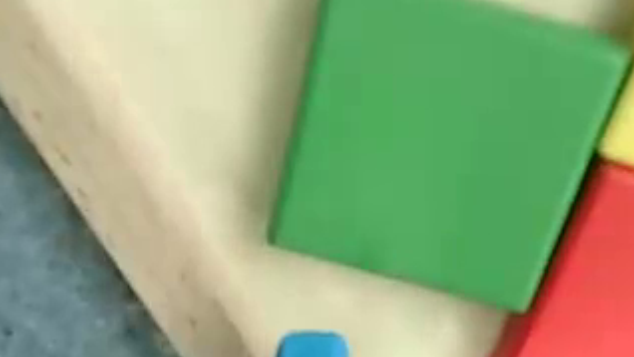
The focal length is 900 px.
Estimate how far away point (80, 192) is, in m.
0.113
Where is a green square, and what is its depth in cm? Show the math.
Pixel: (455, 112)
Edges: (303, 101), (580, 177)
Apparent size = √((580 − 303)² + (177 − 101)²) = 287 px
Physical size ≈ 3.4 cm
Distance = focal length × physical size ÷ apparent size = 900 × 3.4 ÷ 287 = 10.7 cm
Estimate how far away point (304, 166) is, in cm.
10.8
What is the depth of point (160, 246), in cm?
11.7
